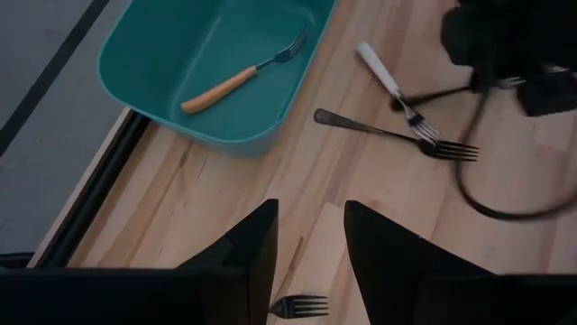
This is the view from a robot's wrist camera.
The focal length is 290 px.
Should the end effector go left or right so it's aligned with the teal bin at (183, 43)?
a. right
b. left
b.
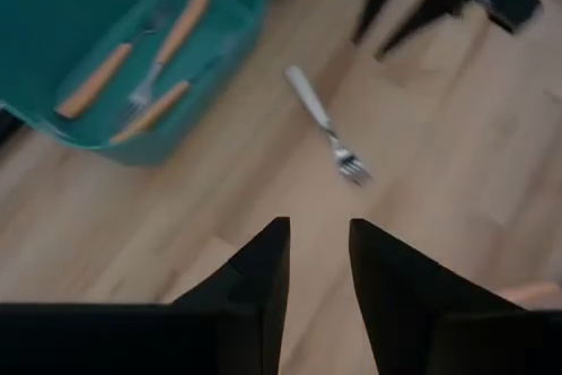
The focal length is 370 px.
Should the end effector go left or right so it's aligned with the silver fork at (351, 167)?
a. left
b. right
b.
